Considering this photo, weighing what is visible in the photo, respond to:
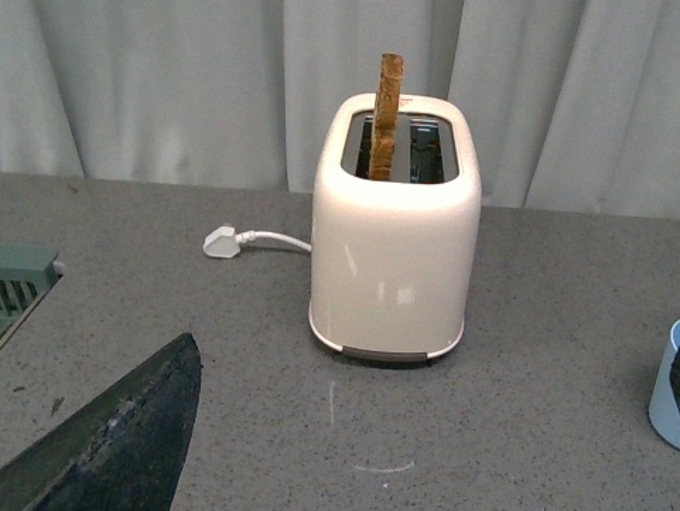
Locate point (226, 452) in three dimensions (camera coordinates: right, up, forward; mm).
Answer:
(-81, -142, 415)

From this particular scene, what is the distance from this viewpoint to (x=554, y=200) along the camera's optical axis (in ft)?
2.309

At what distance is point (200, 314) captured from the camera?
1.780ft

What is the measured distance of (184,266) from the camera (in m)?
0.607

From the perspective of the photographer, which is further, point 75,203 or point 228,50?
point 75,203

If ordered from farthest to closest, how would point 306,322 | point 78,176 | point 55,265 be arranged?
point 78,176, point 55,265, point 306,322

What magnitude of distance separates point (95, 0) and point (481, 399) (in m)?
0.597

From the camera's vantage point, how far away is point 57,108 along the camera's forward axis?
28.27 inches

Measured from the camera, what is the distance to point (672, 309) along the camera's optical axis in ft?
1.813

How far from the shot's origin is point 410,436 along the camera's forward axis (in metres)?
0.426

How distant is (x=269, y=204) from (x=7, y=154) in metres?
0.361

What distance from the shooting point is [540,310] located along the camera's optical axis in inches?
21.59

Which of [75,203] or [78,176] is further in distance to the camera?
[78,176]

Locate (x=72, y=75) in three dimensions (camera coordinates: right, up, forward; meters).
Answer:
(-0.326, 0.220, 0.709)

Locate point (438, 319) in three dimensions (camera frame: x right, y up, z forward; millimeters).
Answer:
(81, -52, 454)

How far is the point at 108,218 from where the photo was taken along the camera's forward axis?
0.689 meters

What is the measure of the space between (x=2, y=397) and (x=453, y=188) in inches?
15.21

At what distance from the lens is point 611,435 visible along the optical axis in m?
0.426

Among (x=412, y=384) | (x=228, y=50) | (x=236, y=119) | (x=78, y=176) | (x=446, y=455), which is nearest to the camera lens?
(x=446, y=455)

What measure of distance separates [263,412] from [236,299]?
0.479 ft

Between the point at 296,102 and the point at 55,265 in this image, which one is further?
the point at 296,102

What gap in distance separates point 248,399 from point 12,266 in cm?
31.6

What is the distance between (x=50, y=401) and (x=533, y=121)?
0.570m
